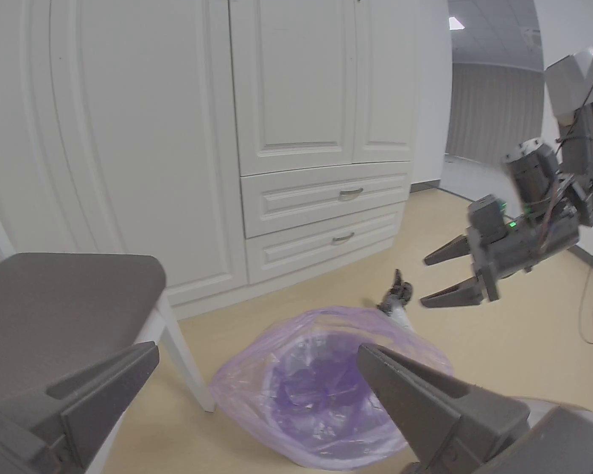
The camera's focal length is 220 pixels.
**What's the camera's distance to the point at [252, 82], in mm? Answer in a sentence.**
Measured from the camera, the point at [252, 82] is 453 mm away.

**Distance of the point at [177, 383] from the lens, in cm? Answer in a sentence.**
The z-distance from the camera to the point at [177, 383] is 45.8 cm.

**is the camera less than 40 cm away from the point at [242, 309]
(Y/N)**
N

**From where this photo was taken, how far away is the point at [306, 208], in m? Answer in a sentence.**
In camera coordinates, the point at [306, 208] has a depth of 0.702 m.

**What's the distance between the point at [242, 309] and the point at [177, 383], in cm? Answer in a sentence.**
The segment joining the point at [242, 309] and the point at [177, 383] has a length of 32.8 cm.

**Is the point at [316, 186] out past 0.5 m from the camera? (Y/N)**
Y

